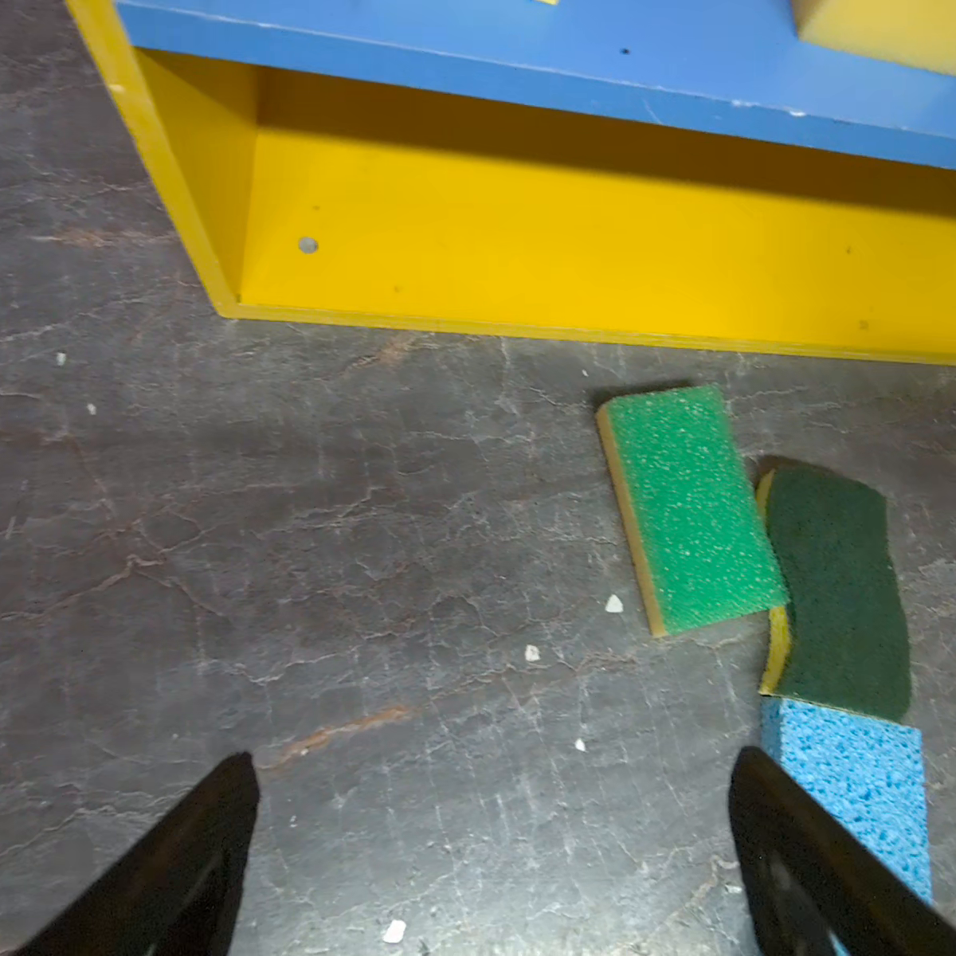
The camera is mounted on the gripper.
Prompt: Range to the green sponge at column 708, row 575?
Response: 26.1 centimetres

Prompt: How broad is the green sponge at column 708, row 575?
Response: 7.0 centimetres

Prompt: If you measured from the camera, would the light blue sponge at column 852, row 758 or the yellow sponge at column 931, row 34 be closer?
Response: The yellow sponge

